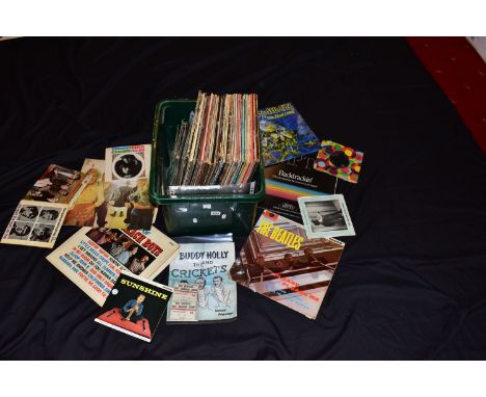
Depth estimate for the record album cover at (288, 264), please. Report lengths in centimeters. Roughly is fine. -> about 179 centimeters
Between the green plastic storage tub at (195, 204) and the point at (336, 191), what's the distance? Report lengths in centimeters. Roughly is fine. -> about 60 centimeters
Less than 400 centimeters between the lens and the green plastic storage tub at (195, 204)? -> yes
